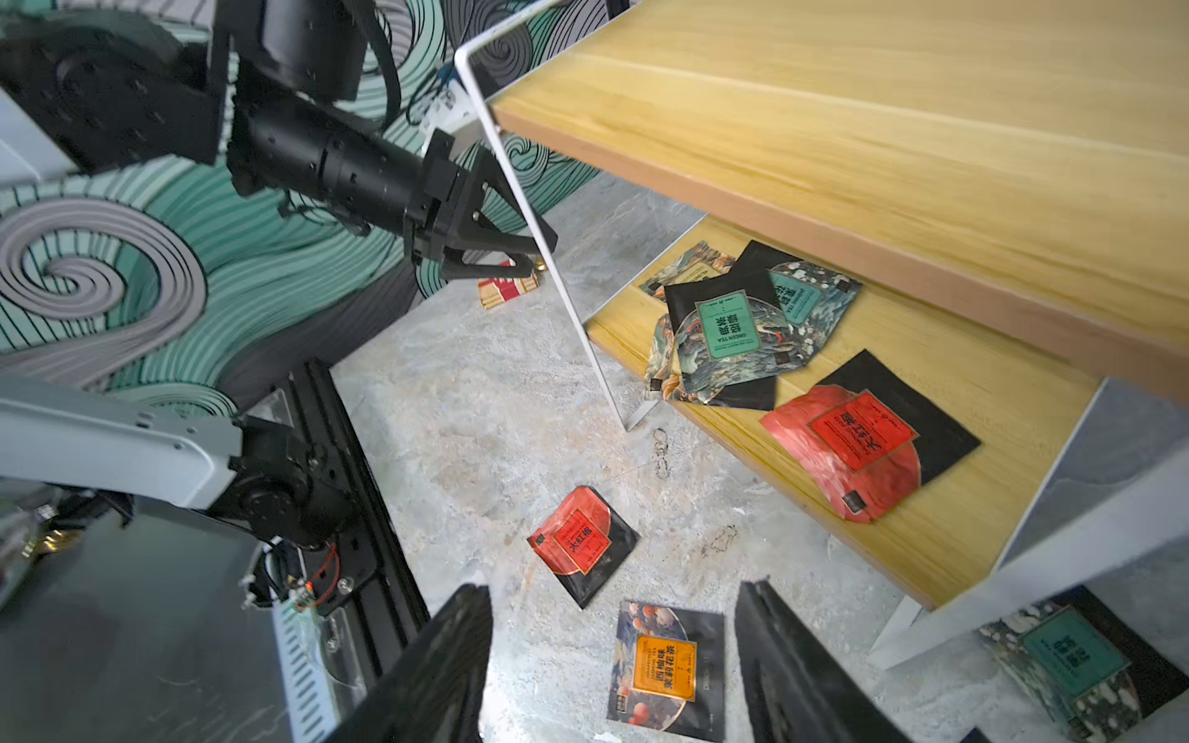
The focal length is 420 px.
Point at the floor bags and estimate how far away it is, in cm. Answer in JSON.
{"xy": [595, 560], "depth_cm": 40.0}
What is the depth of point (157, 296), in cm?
52.6
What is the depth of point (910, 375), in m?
0.264
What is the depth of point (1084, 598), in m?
0.304
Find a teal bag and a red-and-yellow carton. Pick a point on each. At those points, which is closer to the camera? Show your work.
Teal bag: at (1072, 657), depth ≈ 28.6 cm
Red-and-yellow carton: at (509, 292), depth ≈ 64.1 cm
Depths: 28.6 < 64.1
Answer: teal bag
